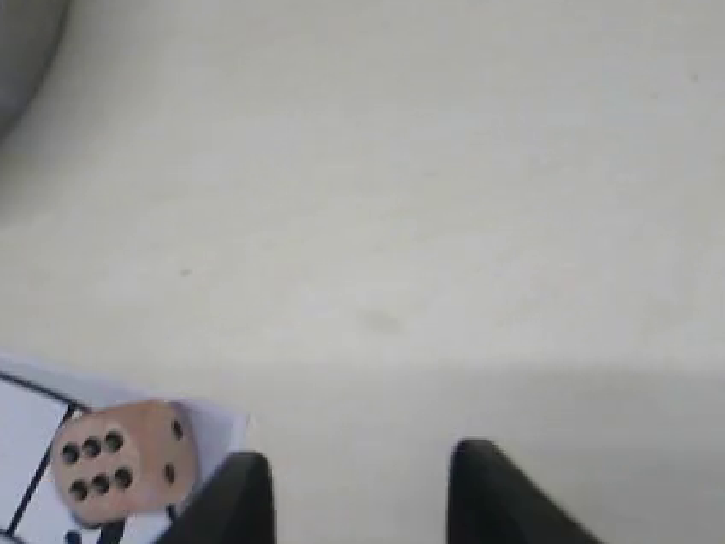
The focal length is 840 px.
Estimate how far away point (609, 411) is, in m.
0.213
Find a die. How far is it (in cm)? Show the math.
Location: (125, 461)
Opposite edges: (53, 479), (194, 444)
Size in the image = √((194 − 53)² + (479 − 444)²) = 145 px
Real size ≈ 3.8 cm
Depth = focal length × real size / size in the image = 840 × 3.8 / 145 = 22.0 cm
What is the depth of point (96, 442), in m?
0.221
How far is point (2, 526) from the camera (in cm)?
26.0
